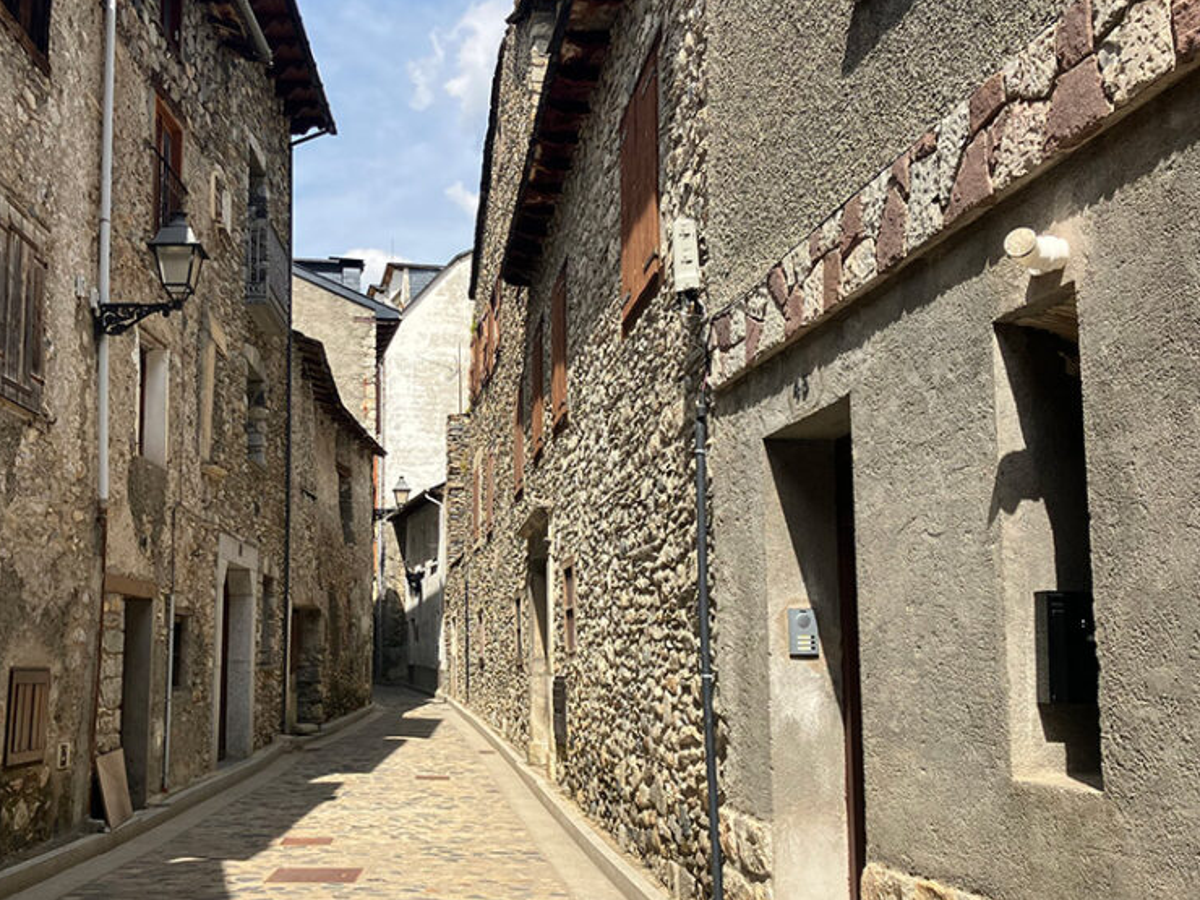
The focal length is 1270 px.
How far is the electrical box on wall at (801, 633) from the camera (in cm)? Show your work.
Edges: (802, 607), (804, 659)
Physical span ~ 22.1 cm
Span in the image = sqrt((804 - 802)**2 + (659 - 607)**2) = 52 px
Depth = focal length * physical span / span in the image = 1270 * 22.1 / 52 = 539.8 cm
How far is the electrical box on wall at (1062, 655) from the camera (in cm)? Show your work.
Edges: (1065, 590), (1068, 706)
Physical span ~ 30.8 cm
Span in the image = sqrt((1068 - 1065)**2 + (706 - 590)**2) = 116 px
Depth = focal length * physical span / span in the image = 1270 * 30.8 / 116 = 337.2 cm
